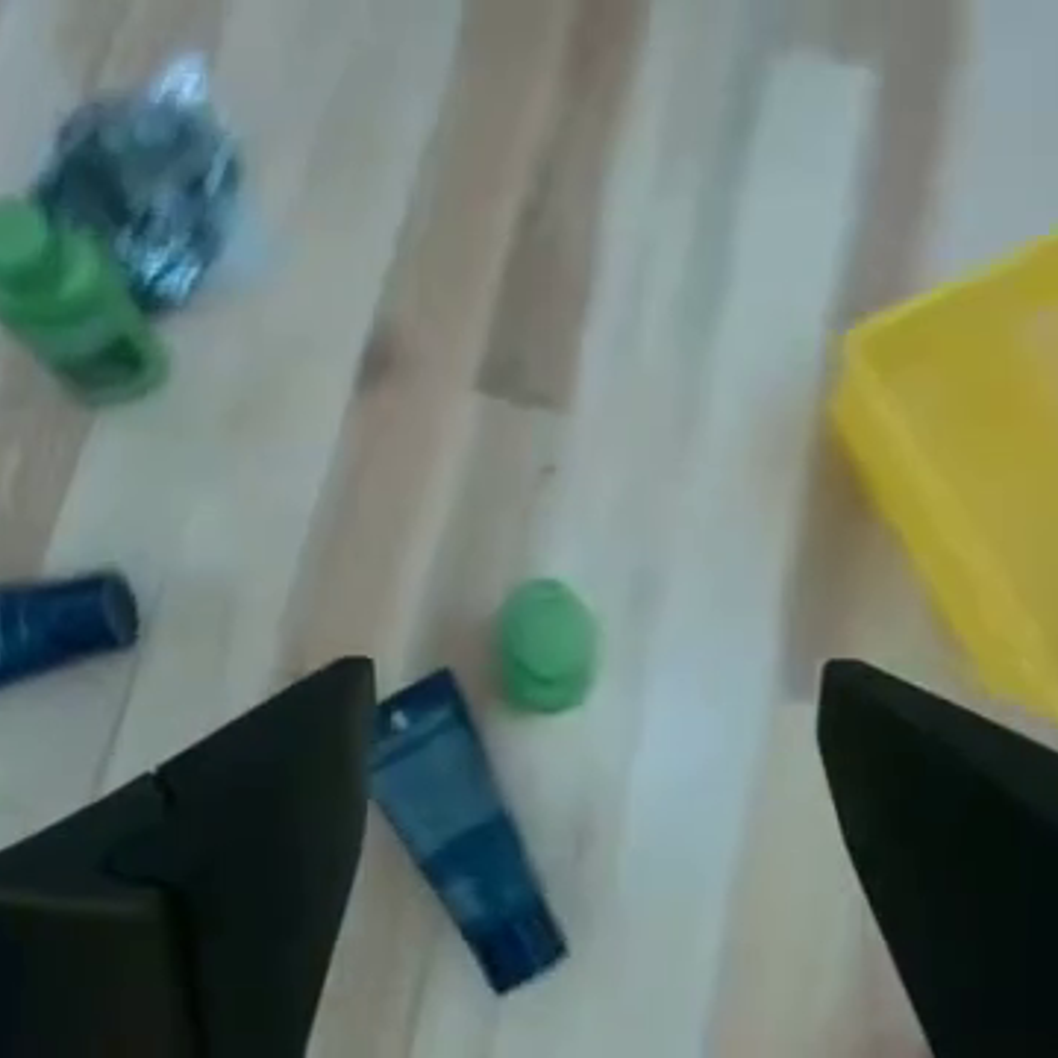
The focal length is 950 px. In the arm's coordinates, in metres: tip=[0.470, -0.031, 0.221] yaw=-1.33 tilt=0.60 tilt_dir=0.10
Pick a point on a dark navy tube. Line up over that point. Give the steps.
Dark navy tube: at (433, 783)
Going straight down, the gripper lands at: (476, 743)
Offset right in the picture ≈ -0.014 m
Offset up in the picture ≈ -0.013 m
Picture right, in the arm's axes = (cos(yaw), sin(yaw)) = (cos(-1.33), sin(-1.33)) = (0.238, -0.971)
Picture up, in the arm's axes = (-sin(yaw), cos(yaw)) = (0.971, 0.238)
Move = offset right × picture right + offset up × picture up = -0.014 × (0.238, -0.971) + (-0.013) × (0.971, 0.238) = (-0.016, 0.011) m
Goal = tip + move = (0.470, -0.031) + (-0.016, 0.011) = (0.454, -0.020) m
Distance to move = √((-0.016)² + 0.011²) = 0.019 m
Lined up before the move (within 0.02 m)? 0.019 < 0.02, so yes
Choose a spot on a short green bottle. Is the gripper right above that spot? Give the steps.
Short green bottle: at (48, 280)
Going straight down, the gripper lands at: (476, 743)
Offset right in the picture ≈ -0.128 m
Offset up in the picture ≈ 0.125 m
Picture right, in the arm's axes = (cos(yaw), sin(yaw)) = (cos(-1.33), sin(-1.33)) = (0.238, -0.971)
Picture up, in the arm's axes = (-sin(yaw), cos(yaw)) = (0.971, 0.238)
Move = offset right × picture right + offset up × picture up = -0.128 × (0.238, -0.971) + 0.125 × (0.971, 0.238) = (0.091, 0.154) m
Goal = tip + move = (0.470, -0.031) + (0.091, 0.154) = (0.561, 0.123) m
Distance to move = √(0.091² + 0.154²) = 0.179 m
Lined up (within 0.02 m)? 0.179 ≥ 0.02, so no
